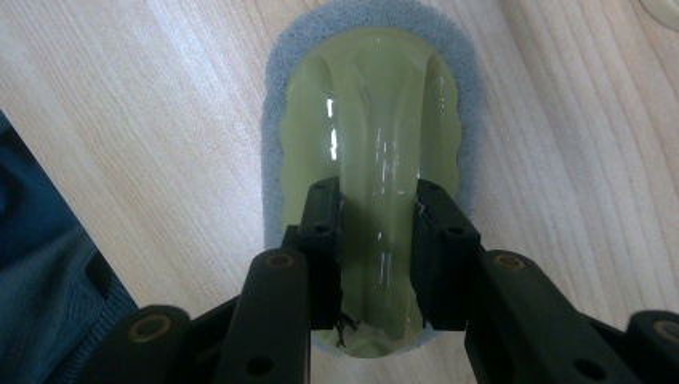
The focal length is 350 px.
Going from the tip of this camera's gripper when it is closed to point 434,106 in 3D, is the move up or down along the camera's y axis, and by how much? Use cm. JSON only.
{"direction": "up", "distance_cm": 3.2}

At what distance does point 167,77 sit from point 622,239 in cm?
20.8

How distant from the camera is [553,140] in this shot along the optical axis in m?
0.145

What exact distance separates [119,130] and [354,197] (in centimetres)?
11.6

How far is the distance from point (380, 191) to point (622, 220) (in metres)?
0.130

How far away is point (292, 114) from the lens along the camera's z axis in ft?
0.329

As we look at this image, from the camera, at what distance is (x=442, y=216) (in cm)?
8.2

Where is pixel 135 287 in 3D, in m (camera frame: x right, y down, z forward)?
(-0.095, 0.045, 0.162)

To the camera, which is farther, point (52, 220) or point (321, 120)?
point (52, 220)

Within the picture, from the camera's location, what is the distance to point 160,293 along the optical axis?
6.38 inches

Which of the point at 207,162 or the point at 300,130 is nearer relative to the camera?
the point at 300,130

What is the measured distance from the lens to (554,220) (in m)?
0.152

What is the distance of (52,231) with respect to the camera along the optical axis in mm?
217

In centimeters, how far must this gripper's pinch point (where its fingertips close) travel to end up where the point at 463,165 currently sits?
5.9

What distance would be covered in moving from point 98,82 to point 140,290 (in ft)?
0.308

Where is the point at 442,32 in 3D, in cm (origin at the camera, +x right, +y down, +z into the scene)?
(3.6, -5.5, 11.9)

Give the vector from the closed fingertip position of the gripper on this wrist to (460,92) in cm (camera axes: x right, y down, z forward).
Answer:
(4.0, -4.7, 2.7)

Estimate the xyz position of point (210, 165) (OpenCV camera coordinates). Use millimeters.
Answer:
(-55, -11, 149)

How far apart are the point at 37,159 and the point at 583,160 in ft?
0.771

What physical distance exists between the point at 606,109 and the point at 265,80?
14.0 centimetres

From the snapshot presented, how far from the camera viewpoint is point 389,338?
95mm

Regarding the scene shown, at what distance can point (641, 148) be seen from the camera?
14.5 cm

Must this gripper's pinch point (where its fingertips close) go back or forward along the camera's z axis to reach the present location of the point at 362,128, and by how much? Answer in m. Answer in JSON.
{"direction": "back", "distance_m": 0.024}

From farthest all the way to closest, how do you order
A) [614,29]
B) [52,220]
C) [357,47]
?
1. [52,220]
2. [614,29]
3. [357,47]

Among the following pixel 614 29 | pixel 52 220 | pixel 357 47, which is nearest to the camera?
pixel 357 47

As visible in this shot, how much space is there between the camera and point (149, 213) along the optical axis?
15.4 cm

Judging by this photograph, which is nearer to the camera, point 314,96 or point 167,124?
point 314,96
